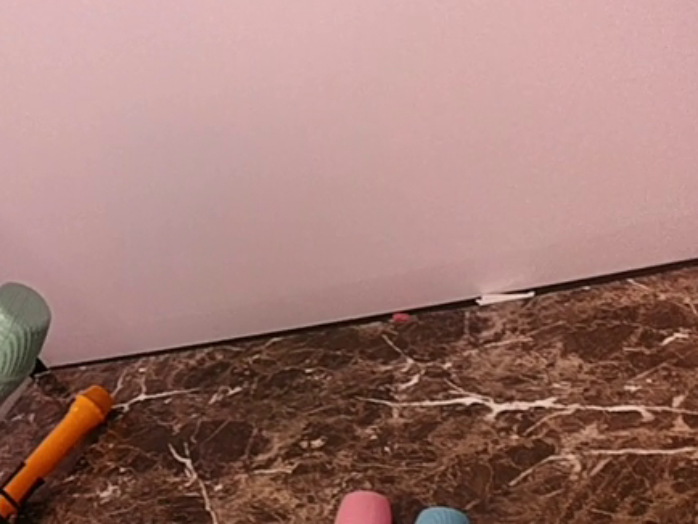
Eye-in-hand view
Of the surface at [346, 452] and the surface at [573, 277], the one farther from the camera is the surface at [573, 277].
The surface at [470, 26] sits 45.2 centimetres from the camera.
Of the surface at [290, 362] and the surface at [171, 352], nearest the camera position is the surface at [290, 362].
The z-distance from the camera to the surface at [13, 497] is 53.8 centimetres.
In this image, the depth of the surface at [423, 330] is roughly 58.0 centimetres.
